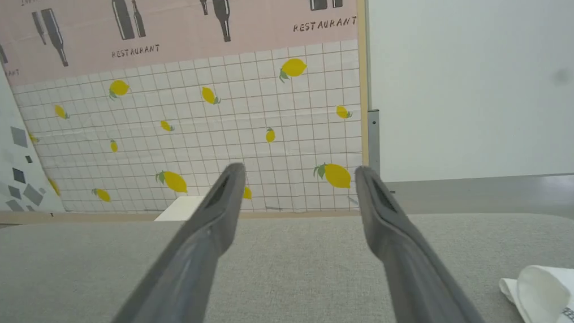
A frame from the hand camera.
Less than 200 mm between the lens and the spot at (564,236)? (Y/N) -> N
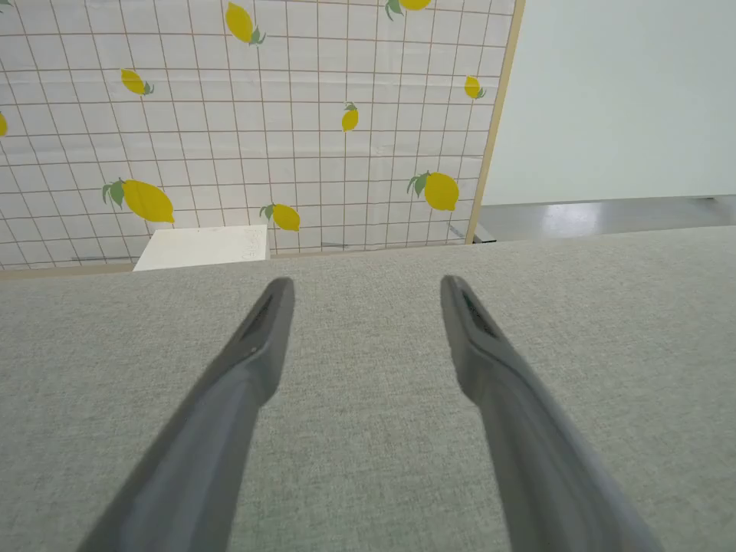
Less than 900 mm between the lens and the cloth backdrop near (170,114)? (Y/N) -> Y
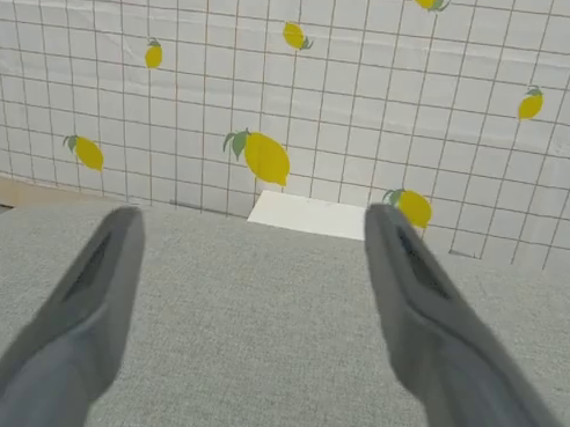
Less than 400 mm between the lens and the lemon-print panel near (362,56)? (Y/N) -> N
